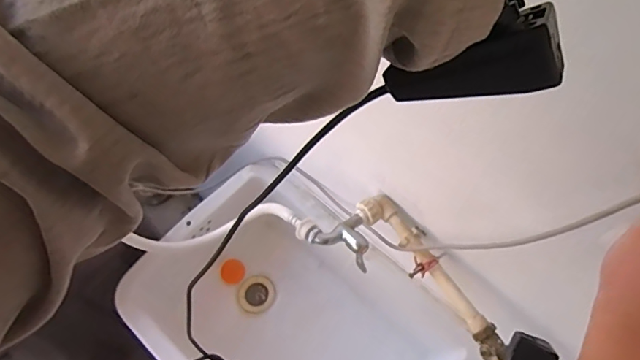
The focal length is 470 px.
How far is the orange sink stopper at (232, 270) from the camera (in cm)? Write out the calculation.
Edges: (232, 258), (232, 285)
Real span ≈ 6.1 cm
Span in the image = 285 - 258 = 27 px
Depth = focal length × real span / span in the image = 470 × 6.1 / 27 = 106.2 cm
